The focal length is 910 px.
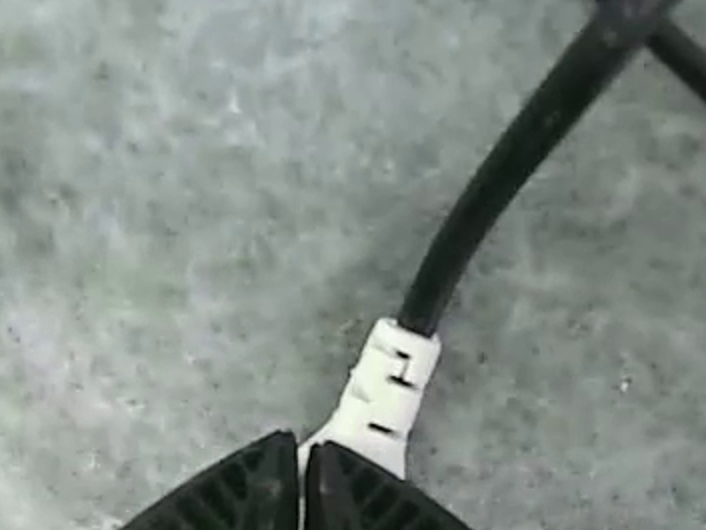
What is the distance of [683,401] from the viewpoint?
131 mm

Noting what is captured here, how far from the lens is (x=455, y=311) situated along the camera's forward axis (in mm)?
128

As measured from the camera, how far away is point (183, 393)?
0.430ft

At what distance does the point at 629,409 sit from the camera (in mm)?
131

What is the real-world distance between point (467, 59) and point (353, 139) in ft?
0.058

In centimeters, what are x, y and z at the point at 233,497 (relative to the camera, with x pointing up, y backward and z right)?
(-2.9, -11.0, -1.5)

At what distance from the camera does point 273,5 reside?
0.117 metres

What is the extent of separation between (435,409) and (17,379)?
6.1cm

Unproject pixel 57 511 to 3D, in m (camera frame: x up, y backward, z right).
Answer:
(-0.037, -0.135, -0.045)

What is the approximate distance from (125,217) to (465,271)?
0.155 ft

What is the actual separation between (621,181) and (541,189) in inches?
0.42

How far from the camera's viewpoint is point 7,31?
118 millimetres

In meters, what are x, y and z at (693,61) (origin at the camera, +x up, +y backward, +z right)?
(0.025, -0.116, 0.043)

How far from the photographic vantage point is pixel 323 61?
11.9cm

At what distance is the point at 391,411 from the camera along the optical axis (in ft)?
0.429

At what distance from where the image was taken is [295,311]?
0.419ft
